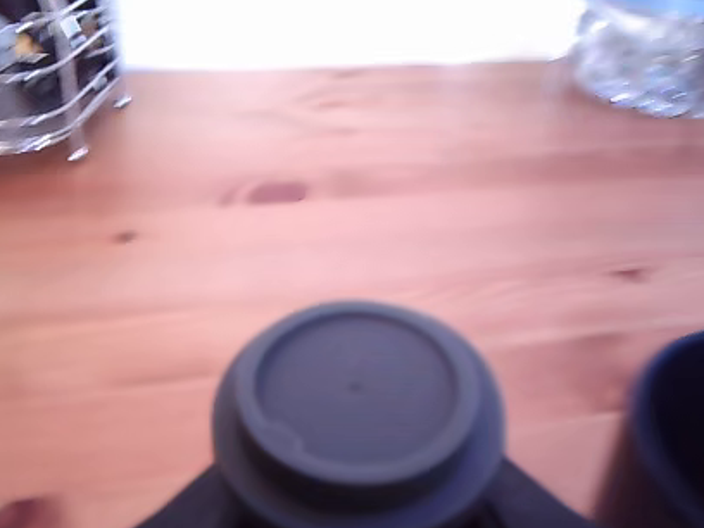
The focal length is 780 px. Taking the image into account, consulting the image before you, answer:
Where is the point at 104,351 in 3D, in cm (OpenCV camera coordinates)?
(-10.0, 3.5, 31.1)

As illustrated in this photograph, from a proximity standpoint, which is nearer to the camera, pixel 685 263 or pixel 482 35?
pixel 685 263

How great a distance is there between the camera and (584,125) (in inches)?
22.22

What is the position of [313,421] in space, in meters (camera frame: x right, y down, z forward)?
(-0.004, 0.017, 0.085)

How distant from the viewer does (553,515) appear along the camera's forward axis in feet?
0.30

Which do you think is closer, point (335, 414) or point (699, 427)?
point (335, 414)

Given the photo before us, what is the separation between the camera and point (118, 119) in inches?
20.27

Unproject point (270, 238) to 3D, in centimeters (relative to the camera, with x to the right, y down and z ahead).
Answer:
(-4.2, -1.3, 39.6)

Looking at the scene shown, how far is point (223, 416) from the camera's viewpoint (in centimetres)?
8.9

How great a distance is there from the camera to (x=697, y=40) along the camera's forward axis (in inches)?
21.79

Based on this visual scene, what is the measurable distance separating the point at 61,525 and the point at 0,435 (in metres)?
0.05

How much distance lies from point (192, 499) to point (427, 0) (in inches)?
23.18

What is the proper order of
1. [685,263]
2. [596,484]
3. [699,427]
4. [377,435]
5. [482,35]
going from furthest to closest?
[482,35]
[685,263]
[596,484]
[699,427]
[377,435]

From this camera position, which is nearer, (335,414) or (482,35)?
(335,414)

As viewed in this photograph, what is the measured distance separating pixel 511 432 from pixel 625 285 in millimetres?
129

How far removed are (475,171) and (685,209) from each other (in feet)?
0.40

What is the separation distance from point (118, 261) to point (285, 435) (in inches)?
11.96

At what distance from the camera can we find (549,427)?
0.29 metres

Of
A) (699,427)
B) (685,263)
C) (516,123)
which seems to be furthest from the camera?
(516,123)

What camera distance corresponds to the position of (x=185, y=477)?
0.847 ft

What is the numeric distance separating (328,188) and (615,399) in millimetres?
206

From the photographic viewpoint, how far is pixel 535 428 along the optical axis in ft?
0.96

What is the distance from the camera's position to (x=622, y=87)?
0.59 m
